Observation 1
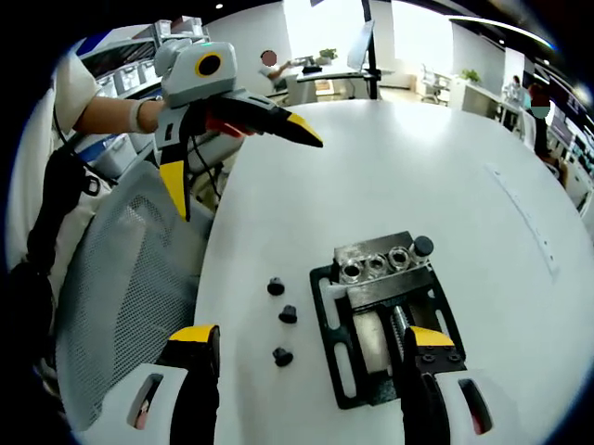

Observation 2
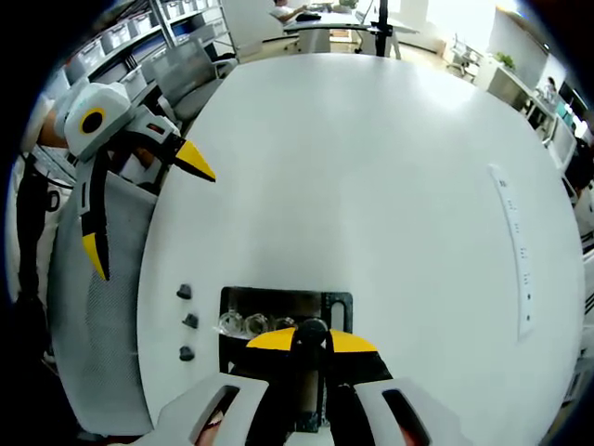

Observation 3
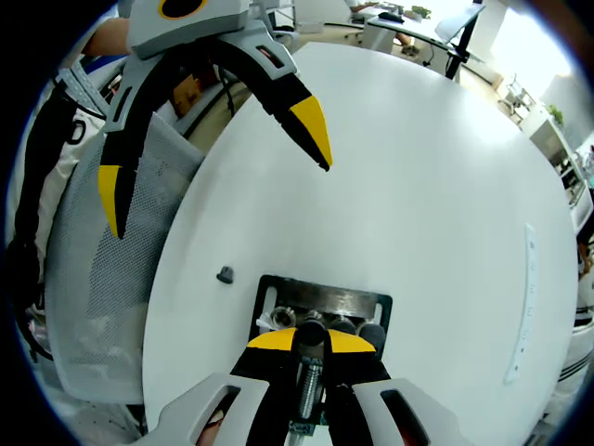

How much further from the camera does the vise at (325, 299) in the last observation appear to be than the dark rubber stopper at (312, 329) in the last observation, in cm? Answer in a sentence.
The vise at (325, 299) in the last observation is farther by 3.4 centimeters.
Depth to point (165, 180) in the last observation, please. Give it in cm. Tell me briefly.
Close to 22.1 centimeters.
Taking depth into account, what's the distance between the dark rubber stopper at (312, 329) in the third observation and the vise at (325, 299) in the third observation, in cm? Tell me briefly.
Approximately 3.7 centimeters.
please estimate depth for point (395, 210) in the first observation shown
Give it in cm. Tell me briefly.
25.4 centimeters, roughly.
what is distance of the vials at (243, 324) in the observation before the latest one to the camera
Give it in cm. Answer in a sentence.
The camera is 14.4 centimeters from the vials at (243, 324) in the observation before the latest one.
